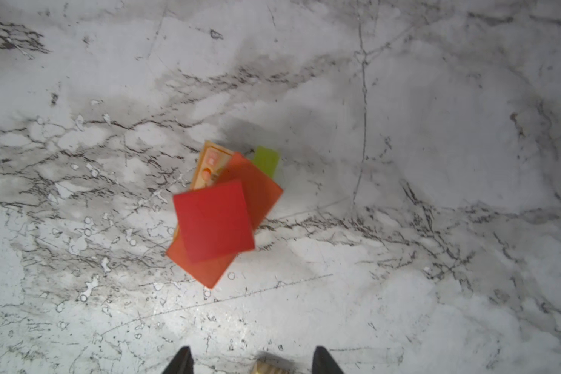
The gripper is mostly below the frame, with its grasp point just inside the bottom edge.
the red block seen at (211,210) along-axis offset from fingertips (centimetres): 3.3
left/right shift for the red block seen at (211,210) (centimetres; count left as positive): 1.7
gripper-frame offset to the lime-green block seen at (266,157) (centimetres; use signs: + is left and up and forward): [-0.9, 5.0, 8.5]
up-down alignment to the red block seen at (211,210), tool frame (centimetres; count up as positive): 4.3
